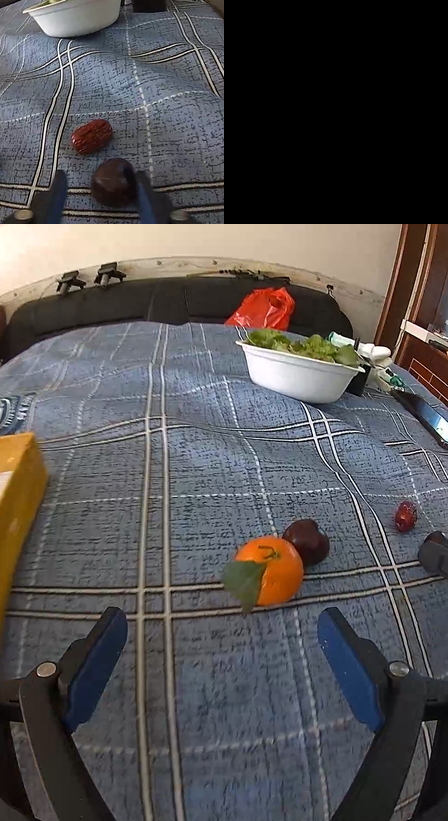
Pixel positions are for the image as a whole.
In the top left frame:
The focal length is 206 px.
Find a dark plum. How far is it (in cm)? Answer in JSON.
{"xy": [114, 186], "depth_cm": 10.9}
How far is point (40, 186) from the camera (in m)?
0.141
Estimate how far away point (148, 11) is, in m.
0.276
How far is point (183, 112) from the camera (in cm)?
13.8
